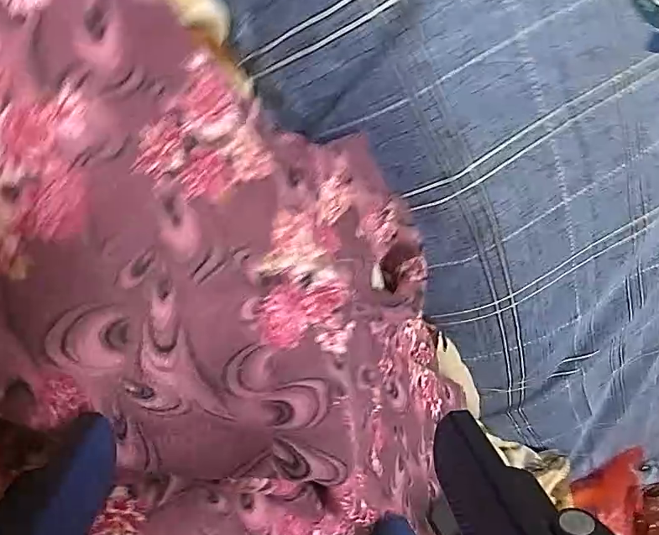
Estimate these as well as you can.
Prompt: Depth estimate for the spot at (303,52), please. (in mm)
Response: 292mm.

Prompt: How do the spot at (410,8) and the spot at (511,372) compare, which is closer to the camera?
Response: The spot at (410,8).

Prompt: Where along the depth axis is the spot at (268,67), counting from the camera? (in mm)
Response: 296mm.

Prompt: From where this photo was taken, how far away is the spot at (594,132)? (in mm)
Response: 368mm.

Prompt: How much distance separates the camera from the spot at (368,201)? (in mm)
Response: 345mm.

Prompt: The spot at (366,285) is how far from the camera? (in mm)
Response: 331mm.

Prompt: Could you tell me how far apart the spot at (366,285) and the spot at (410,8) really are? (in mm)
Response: 176mm.

